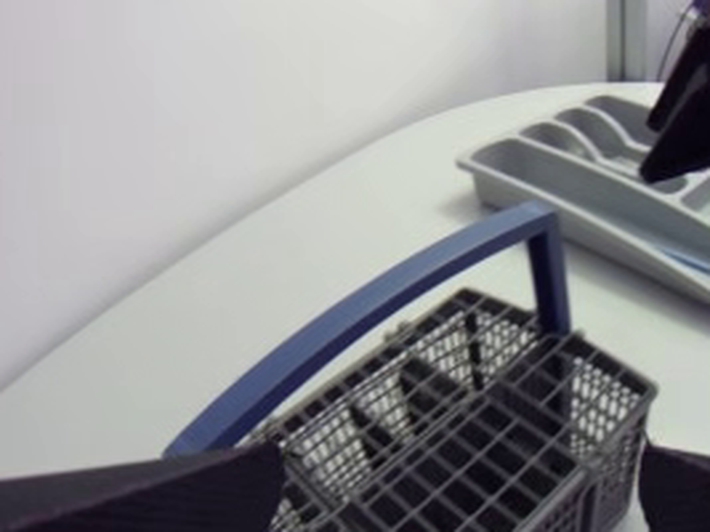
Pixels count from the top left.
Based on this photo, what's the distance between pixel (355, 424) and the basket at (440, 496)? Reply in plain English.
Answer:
Between pixel (355, 424) and the basket at (440, 496), the distance is 0.079 m.
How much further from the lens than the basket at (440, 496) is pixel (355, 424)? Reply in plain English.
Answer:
How much farther pixel (355, 424) is than the basket at (440, 496) from the camera: 0.066 m.
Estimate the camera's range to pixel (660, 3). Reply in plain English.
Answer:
Seen from the camera, pixel (660, 3) lies at a depth of 1.332 m.
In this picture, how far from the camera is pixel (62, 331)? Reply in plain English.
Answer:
Relative to the camera, pixel (62, 331) sits at a depth of 0.689 m.
